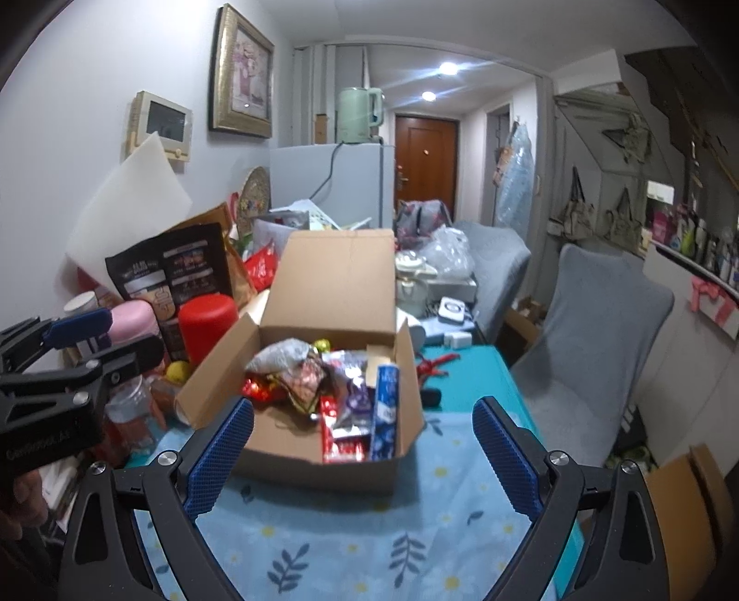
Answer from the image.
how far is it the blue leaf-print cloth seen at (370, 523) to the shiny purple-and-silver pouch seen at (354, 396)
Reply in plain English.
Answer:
From the blue leaf-print cloth seen at (370, 523) to the shiny purple-and-silver pouch seen at (354, 396) it is 6.4 inches.
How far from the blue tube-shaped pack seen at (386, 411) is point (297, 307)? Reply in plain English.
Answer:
A string stretched from point (297, 307) to the blue tube-shaped pack seen at (386, 411) would measure 9.7 inches.
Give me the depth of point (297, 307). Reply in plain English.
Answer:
Point (297, 307) appears at a camera distance of 19.0 inches.
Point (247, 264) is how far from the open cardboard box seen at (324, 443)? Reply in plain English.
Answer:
As the crow flies, the open cardboard box seen at (324, 443) to point (247, 264) is 19.8 inches.
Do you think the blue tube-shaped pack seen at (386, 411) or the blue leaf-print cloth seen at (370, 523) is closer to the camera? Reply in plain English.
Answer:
For the blue tube-shaped pack seen at (386, 411) versus the blue leaf-print cloth seen at (370, 523), closer to the camera is the blue leaf-print cloth.
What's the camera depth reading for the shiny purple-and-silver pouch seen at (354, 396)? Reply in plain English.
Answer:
The estimated depth of the shiny purple-and-silver pouch seen at (354, 396) from the camera is 13.9 inches.
